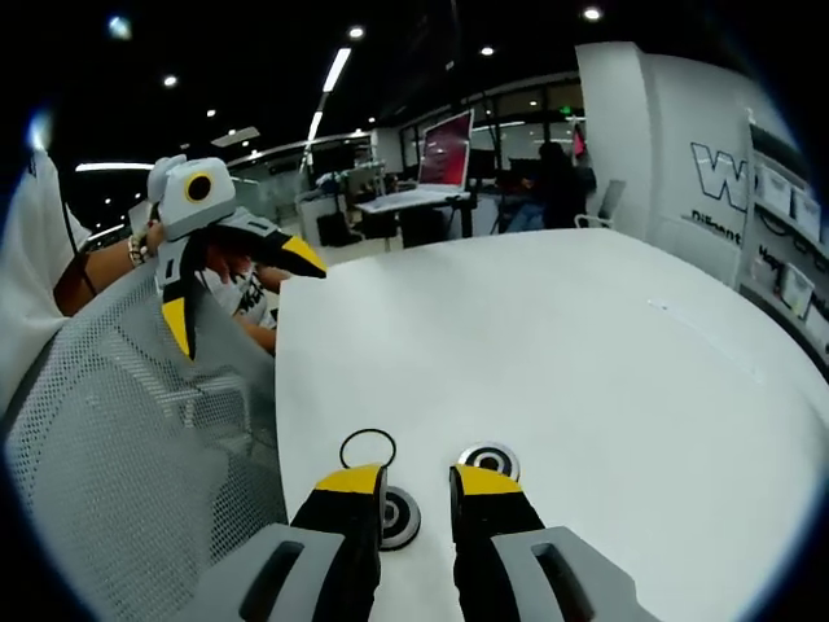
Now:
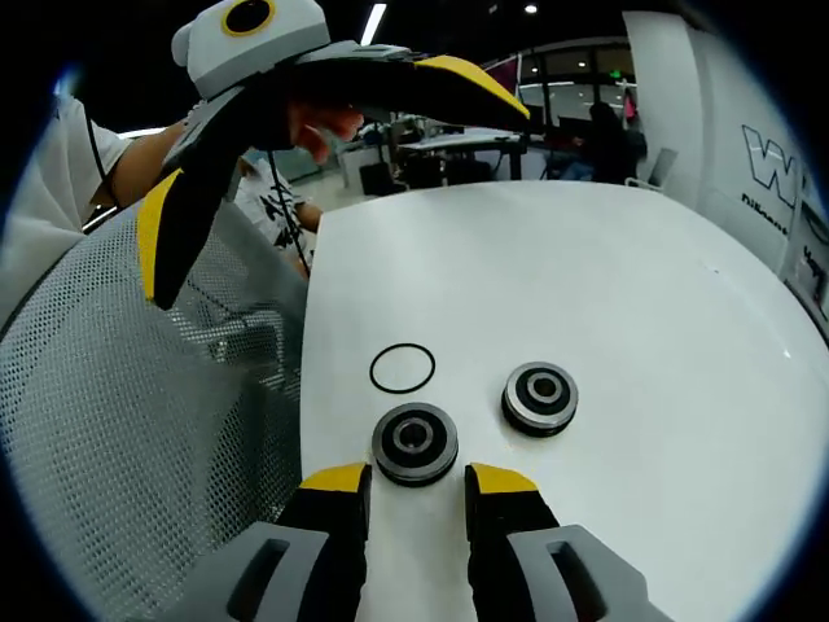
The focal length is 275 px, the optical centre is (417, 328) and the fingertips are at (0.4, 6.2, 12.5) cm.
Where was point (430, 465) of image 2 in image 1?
[401, 533]
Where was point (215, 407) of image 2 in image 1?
[191, 472]
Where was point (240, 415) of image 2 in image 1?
[215, 477]
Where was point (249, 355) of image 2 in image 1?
[216, 419]
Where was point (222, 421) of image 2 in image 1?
[198, 487]
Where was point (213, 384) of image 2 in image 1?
[187, 449]
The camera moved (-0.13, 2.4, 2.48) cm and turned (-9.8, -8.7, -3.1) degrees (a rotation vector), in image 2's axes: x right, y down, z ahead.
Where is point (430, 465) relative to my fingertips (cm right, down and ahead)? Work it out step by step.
Same point in image 1: (401, 533)
Lens distortion: too large to triangulate
Depth ≈ 11.3 cm
Right of the camera ≈ 0.6 cm
Down from the camera ≈ 6.2 cm
From the fingertips = (right, down, depth) − fingertips = (0.6, 6.2, 11.3) − (0.4, 6.2, 12.5) = (0.2, 0.0, -1.2) cm
Between the fingers? yes
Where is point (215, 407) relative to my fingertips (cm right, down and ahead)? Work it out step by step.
Same point in image 1: (191, 472)
Lens distortion: too large to triangulate
Depth ≈ 13.8 cm
Right of the camera ≈ -13.2 cm
Down from the camera ≈ 5.1 cm
From the fingertips = (right, down, depth) − fingertips = (-13.2, 5.1, 13.8) − (0.4, 6.2, 12.5) = (-13.6, -1.1, 1.3) cm
Between the fingers? no
